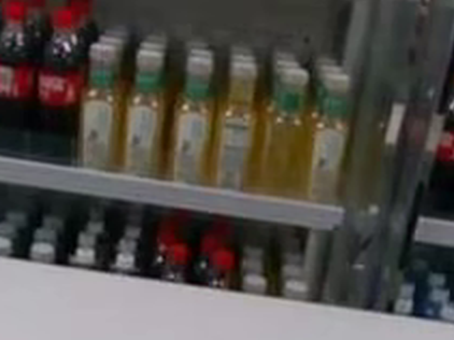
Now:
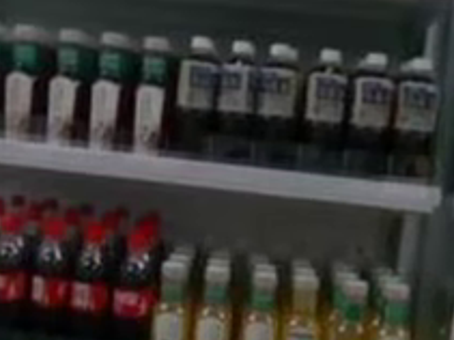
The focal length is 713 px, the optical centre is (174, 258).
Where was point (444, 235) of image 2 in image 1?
[392, 22]
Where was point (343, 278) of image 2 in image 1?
[283, 67]
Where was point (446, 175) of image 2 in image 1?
out of view
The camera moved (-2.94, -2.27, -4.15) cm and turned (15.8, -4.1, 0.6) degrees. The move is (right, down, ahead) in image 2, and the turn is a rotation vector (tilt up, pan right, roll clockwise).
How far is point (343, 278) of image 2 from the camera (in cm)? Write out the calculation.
Match in image 1: (283, 67)
Lens distortion: small
With the camera's turn undone = (283, 67) rotated by (-15.8, 4.1, -0.6) degrees = (331, 266)
Disparity in x = 331 − 343 = -12 px
Pixels from centre = 331 − 174 = 157 px
Depth = (focal length × move right − pixels from centre × move ahead) ÷ disparity = (713 × (-2.94) − 157 × (-4.15)) ÷ (-12) = (-2096.22 − (-651.55)) ÷ (-12) = -1444.67 ÷ (-12) = 120.4 cm
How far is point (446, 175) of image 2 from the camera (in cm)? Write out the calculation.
Match in image 1: out of view, so can't triangulate
Depth by eye ≈ 109.9 cm
